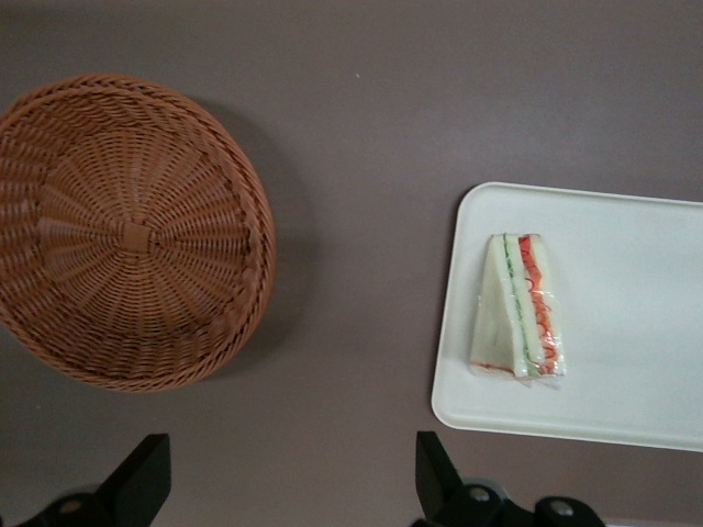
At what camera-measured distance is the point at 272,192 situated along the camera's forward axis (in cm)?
43.0

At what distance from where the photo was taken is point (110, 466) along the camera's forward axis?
1.618 ft

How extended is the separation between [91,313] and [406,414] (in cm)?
35.5

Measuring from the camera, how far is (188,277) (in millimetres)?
435

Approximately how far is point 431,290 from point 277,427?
0.231m

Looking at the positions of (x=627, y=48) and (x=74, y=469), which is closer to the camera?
(x=627, y=48)

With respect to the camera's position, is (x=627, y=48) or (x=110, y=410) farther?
(x=110, y=410)

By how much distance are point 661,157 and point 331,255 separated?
340 mm

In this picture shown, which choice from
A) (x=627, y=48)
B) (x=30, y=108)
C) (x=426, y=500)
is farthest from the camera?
(x=627, y=48)

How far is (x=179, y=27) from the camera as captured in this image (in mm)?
405

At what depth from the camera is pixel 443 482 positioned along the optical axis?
115 mm

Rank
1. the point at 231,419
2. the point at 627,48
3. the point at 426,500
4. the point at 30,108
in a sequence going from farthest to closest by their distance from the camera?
the point at 231,419 → the point at 627,48 → the point at 30,108 → the point at 426,500

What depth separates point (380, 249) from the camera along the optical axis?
43.9 centimetres

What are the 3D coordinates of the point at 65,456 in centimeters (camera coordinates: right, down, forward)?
(-33.6, 21.8, 49.2)

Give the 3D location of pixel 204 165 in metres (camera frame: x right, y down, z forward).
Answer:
(-0.146, -0.101, 0.414)

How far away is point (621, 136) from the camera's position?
1.353 feet

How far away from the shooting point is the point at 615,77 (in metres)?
0.403

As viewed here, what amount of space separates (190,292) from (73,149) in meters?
0.177

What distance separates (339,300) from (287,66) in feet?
0.778

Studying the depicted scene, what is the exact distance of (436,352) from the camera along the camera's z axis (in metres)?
0.458

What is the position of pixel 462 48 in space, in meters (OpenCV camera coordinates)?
(0.103, -0.209, 0.402)

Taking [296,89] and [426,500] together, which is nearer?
[426,500]

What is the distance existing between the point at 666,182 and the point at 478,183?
0.608 feet
